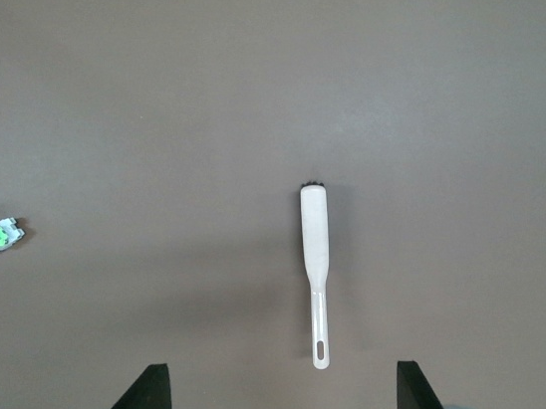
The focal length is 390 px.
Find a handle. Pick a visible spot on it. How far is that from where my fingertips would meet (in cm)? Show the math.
Where the fingertips would meet: pixel (284, 368), depth ≈ 16.4 cm
Handle: pixel (319, 297), depth ≈ 61.2 cm
Forward = object depth - fingertip depth = 61.2 - 16.4 = 44.8 cm
Right of the fingertips ≈ 2.7 cm
Down from the fingertips ≈ 4.9 cm
Total distance = √(forward² + right² + down²) = √(44.8² + 2.7² + 4.9²) = 45.1 cm
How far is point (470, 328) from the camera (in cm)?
65.5
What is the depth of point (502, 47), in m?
0.585
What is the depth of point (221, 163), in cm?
61.5
